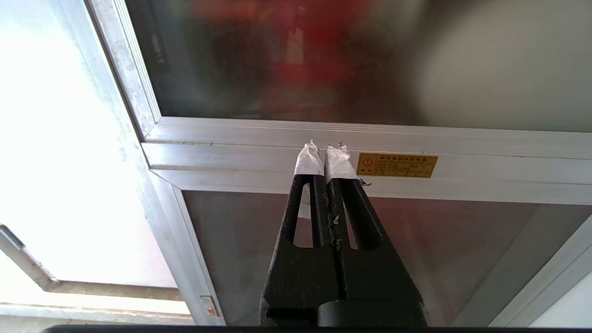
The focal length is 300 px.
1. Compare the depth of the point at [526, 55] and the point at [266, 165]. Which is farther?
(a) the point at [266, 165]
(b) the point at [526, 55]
(a)
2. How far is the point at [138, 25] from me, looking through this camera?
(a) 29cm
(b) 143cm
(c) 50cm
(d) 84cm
(a)
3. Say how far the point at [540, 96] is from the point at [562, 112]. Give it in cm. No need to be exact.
4cm.
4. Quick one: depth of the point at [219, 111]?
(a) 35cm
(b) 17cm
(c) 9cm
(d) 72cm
(a)
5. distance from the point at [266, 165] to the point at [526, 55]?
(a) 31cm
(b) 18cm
(a)
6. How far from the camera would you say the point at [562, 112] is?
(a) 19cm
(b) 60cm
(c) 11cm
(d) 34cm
(d)
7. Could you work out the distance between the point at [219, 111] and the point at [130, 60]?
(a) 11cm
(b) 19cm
(a)
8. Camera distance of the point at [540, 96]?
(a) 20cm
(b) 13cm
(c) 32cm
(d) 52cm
(c)
